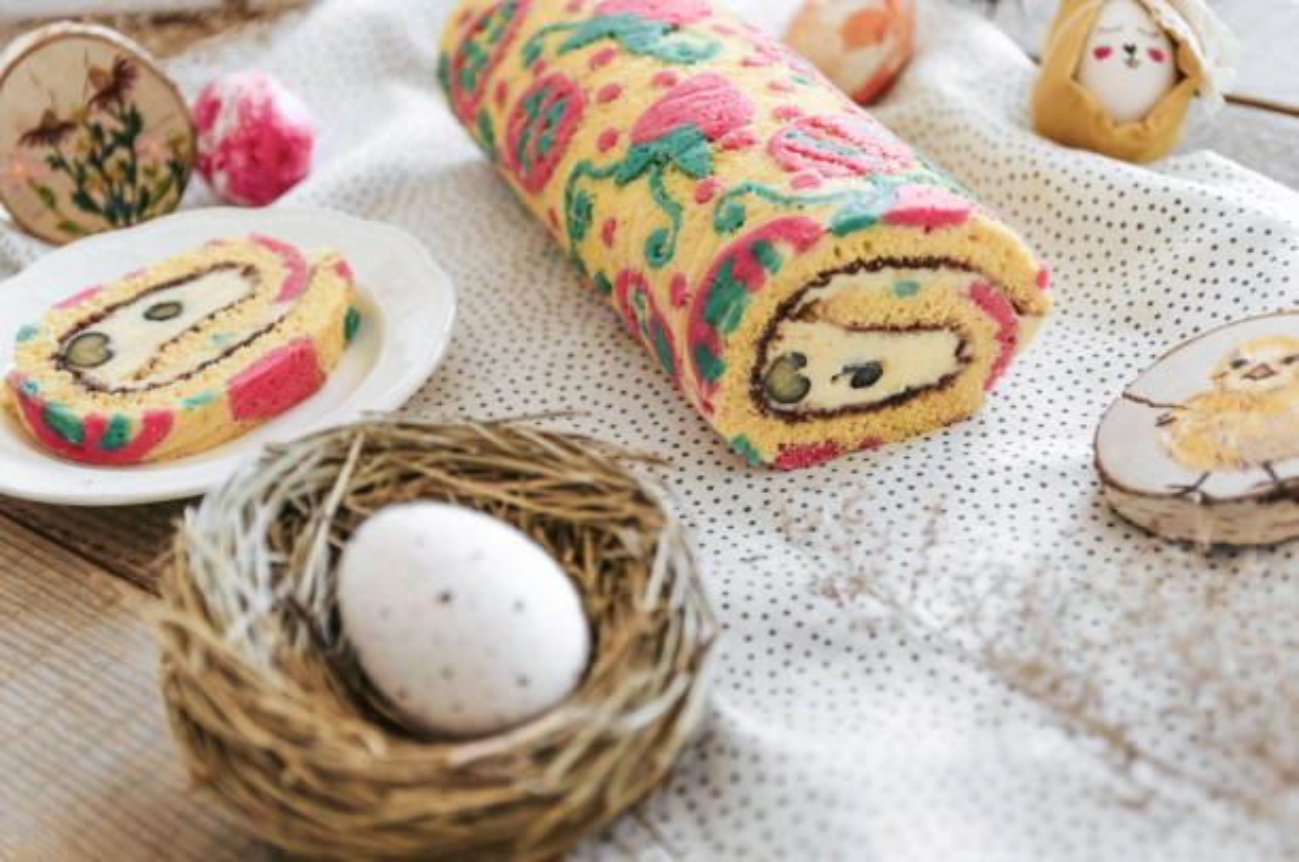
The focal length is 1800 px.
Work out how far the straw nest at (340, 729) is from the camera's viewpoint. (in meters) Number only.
0.37
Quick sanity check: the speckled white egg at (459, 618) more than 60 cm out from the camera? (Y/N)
N
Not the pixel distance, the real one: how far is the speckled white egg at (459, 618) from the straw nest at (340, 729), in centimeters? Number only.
3
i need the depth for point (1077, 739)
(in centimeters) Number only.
41
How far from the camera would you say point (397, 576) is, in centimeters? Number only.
38
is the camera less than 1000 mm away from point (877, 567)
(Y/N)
Y
